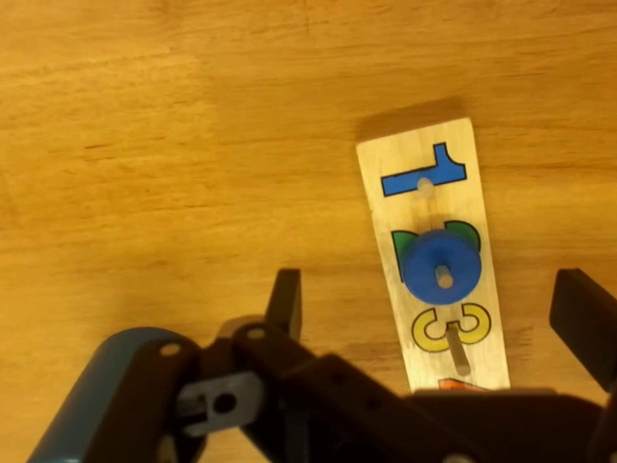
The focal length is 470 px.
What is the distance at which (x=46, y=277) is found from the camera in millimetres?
272

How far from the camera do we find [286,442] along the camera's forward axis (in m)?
0.099

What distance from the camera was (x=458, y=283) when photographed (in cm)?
22.8

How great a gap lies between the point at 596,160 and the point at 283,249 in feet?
0.537

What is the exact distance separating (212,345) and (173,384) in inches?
0.92

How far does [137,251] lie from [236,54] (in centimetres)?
11.6

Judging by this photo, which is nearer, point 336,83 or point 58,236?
point 336,83

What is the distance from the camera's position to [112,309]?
0.276m

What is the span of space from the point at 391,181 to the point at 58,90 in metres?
0.166

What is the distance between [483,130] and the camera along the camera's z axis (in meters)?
0.223

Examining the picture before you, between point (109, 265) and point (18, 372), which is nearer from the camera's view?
point (109, 265)

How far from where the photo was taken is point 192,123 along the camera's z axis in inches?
9.28

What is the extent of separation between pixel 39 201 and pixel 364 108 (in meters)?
0.175

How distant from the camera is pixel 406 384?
0.274 metres

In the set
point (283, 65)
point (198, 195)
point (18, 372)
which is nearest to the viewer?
point (283, 65)

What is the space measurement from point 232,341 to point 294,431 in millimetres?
27

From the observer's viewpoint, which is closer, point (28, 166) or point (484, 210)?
point (484, 210)

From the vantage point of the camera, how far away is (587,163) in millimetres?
222

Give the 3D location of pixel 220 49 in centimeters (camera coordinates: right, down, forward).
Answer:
(-4.1, -8.5, 22.3)

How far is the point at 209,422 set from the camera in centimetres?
11.3

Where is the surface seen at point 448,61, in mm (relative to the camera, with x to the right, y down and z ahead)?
(65, -79, 214)

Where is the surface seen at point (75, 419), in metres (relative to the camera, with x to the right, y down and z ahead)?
(-0.102, 0.083, 0.217)

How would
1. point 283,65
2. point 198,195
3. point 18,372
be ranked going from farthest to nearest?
point 18,372
point 198,195
point 283,65
